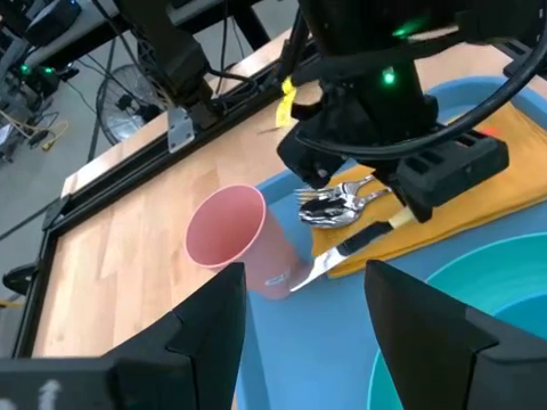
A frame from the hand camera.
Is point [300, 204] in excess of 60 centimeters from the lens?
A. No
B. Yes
A. No

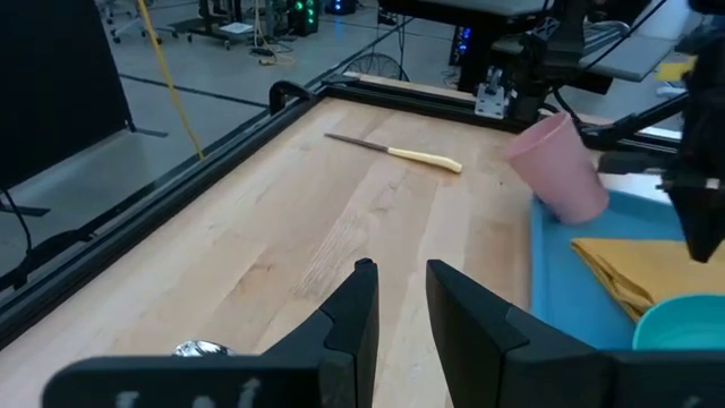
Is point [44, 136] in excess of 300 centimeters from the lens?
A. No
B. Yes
A. No

